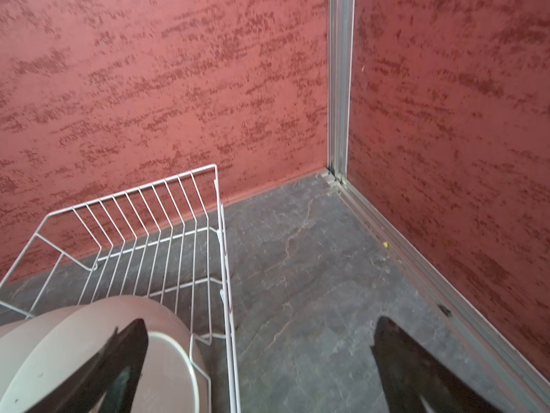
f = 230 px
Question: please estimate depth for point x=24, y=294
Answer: Approximately 0.428 meters.

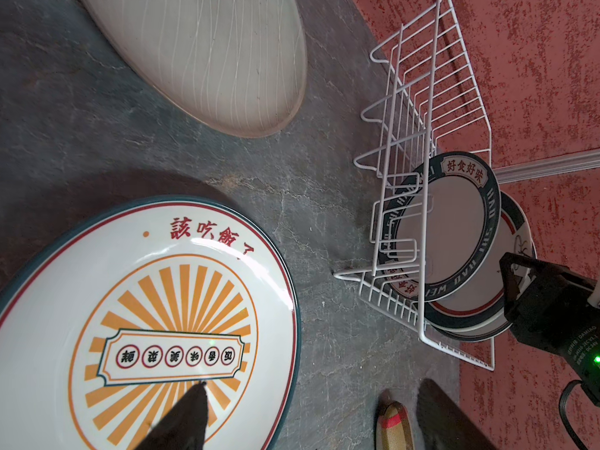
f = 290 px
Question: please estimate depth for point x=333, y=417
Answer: Approximately 0.320 meters.

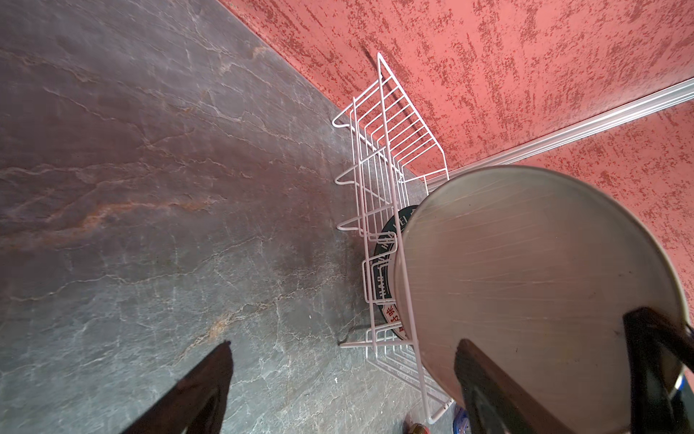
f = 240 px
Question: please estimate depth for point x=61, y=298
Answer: Approximately 0.141 meters.

